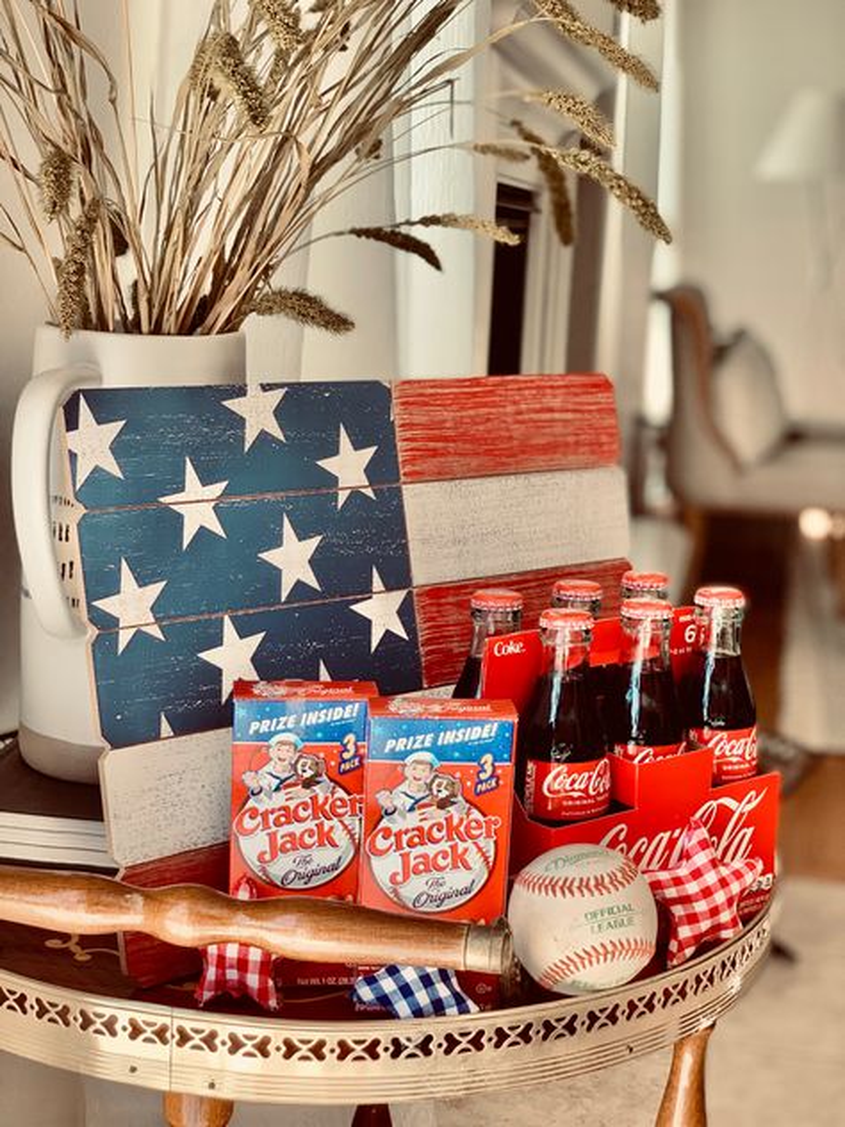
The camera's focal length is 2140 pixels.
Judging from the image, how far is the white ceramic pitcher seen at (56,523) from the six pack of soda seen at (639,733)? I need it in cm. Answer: Best guess: 33.7 centimetres.
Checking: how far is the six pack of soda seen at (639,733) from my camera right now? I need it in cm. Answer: I'd estimate 116.8 centimetres.
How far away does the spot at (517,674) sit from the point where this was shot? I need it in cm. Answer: Around 116.3 centimetres.
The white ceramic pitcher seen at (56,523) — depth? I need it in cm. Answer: It's about 115.9 centimetres away.
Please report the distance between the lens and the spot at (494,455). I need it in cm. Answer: The camera is 128.2 centimetres from the spot at (494,455).
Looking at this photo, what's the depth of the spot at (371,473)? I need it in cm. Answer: I'd estimate 121.6 centimetres.
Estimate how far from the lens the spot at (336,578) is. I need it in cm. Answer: Looks like 119.3 centimetres.
